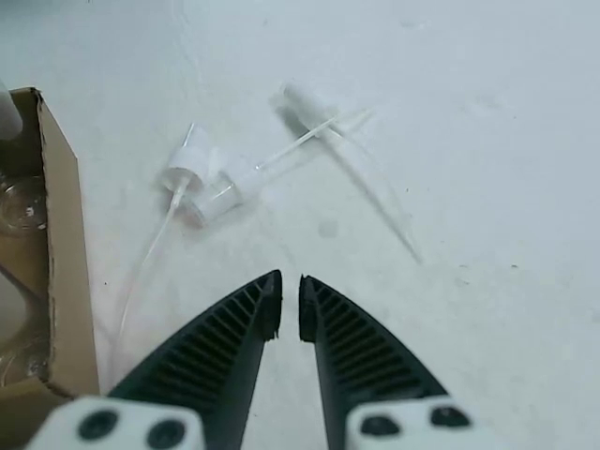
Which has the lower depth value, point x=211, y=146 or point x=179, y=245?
point x=179, y=245
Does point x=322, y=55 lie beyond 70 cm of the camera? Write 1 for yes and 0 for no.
0
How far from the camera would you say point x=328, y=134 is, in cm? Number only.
28.6
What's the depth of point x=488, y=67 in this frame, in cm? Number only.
33.8
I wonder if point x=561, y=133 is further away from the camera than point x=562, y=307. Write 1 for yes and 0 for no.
1
